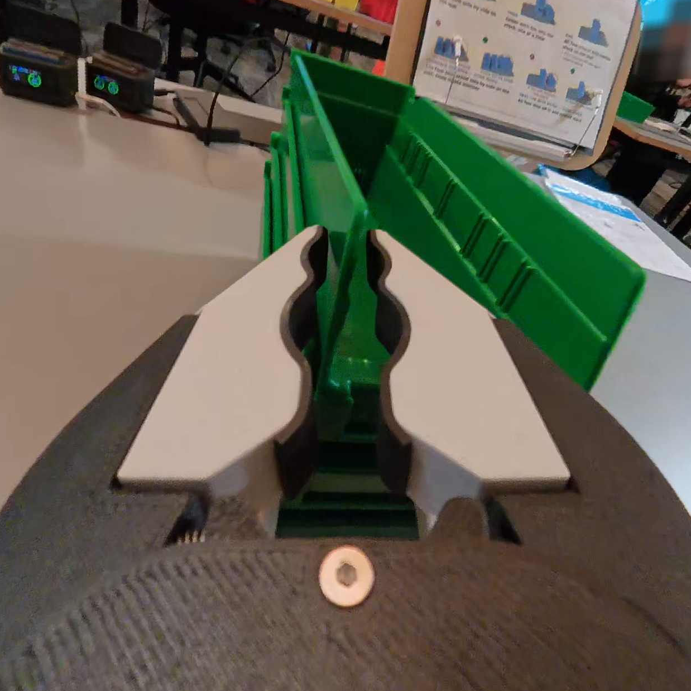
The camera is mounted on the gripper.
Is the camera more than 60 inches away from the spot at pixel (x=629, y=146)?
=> yes
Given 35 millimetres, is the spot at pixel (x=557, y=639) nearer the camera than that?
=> no
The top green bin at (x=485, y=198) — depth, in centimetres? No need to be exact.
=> around 23 centimetres
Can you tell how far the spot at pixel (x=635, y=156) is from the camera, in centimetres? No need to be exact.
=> around 241 centimetres
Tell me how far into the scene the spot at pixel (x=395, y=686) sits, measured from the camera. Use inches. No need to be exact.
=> around 2 inches
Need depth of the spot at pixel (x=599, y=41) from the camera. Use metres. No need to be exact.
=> around 0.51 metres
